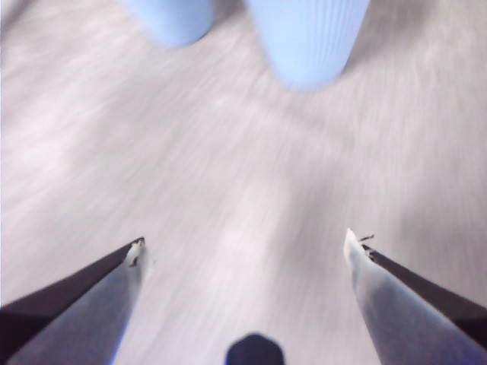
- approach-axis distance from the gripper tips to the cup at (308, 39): 76 mm
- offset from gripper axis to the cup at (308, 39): Right 31 mm, then up 77 mm
